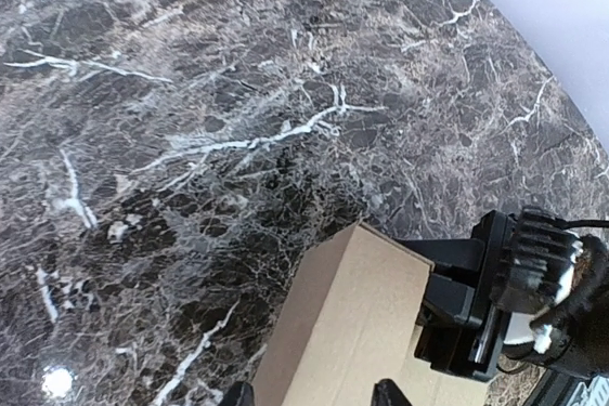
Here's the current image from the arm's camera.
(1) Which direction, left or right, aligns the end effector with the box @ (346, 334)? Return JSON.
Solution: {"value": "right"}
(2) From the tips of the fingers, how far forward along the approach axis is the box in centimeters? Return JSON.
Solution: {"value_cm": 6.3}
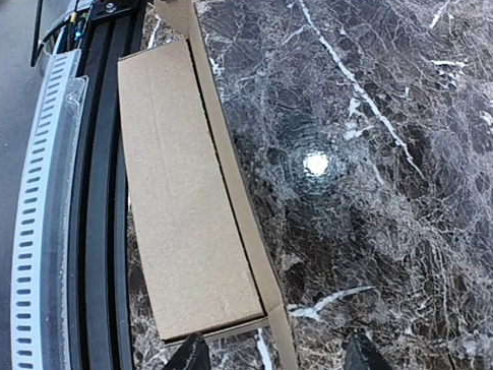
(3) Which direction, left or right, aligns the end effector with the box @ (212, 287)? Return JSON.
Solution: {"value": "left"}
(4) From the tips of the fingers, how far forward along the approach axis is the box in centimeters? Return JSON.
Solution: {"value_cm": 4.7}
